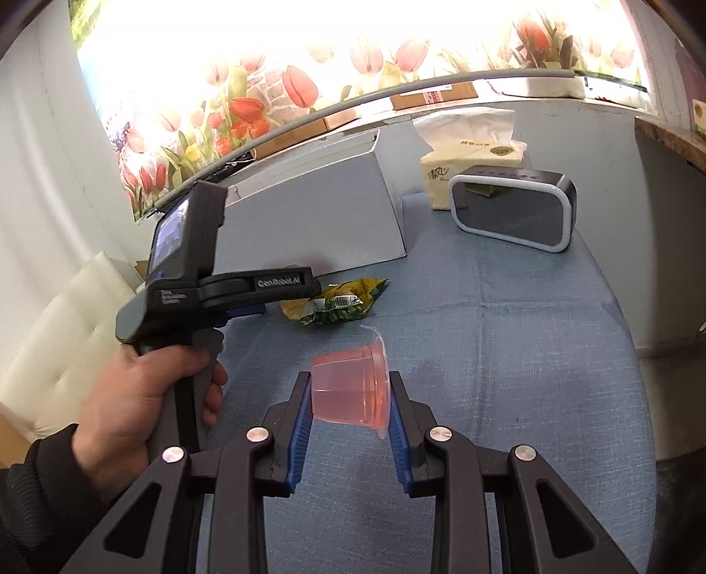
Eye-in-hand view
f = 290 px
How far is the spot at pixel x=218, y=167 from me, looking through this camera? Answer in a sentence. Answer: The spot at pixel x=218, y=167 is at a depth of 59.8 centimetres.
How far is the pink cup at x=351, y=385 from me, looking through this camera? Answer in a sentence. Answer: The pink cup at x=351, y=385 is at a depth of 11.8 centimetres.
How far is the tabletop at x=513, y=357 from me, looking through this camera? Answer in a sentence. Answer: The tabletop at x=513, y=357 is at a depth of 16.7 centimetres.
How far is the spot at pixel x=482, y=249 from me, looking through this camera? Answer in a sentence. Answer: The spot at pixel x=482, y=249 is at a depth of 27.0 centimetres.
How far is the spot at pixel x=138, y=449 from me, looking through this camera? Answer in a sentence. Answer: The spot at pixel x=138, y=449 is at a depth of 11.3 centimetres.
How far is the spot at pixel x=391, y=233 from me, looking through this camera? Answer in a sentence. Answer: The spot at pixel x=391, y=233 is at a depth of 29.4 centimetres.
